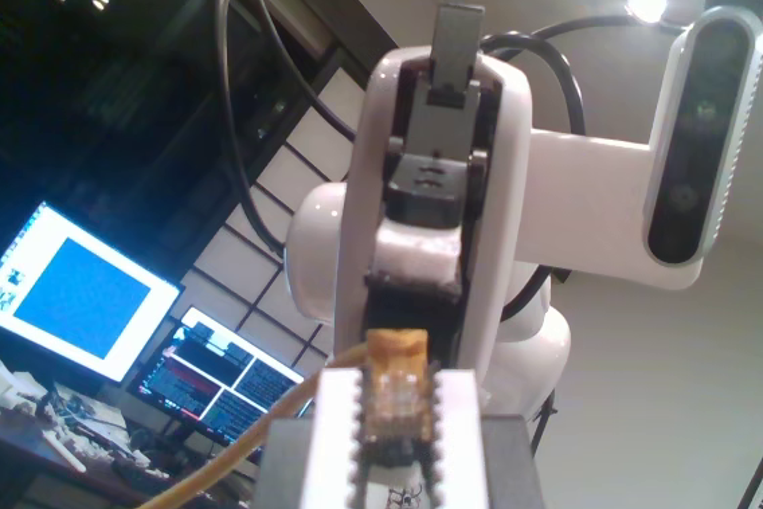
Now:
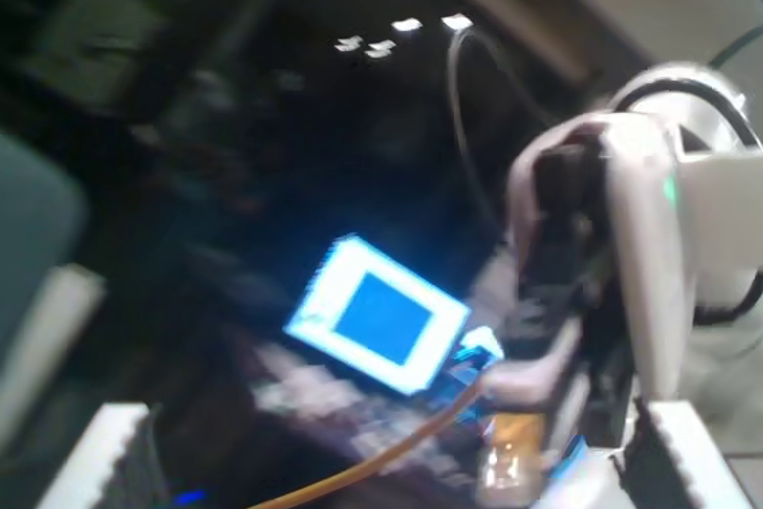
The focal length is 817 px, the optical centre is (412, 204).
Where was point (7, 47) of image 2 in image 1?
out of view
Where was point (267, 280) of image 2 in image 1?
out of view
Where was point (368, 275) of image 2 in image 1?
[70, 243]
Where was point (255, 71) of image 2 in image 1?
out of view
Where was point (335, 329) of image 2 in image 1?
[24, 309]
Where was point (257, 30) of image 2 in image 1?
out of view
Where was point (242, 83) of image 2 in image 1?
out of view
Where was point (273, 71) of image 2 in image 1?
out of view
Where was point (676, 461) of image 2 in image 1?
on the gripper
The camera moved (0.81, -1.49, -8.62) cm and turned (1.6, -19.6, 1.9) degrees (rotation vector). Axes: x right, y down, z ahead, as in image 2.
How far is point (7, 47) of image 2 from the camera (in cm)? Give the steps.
In image 1: out of view, so can't triangulate
Depth by eye ≈ 276.6 cm
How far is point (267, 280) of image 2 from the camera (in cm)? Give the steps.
In image 1: out of view, so can't triangulate
Depth by eye ≈ 286.6 cm
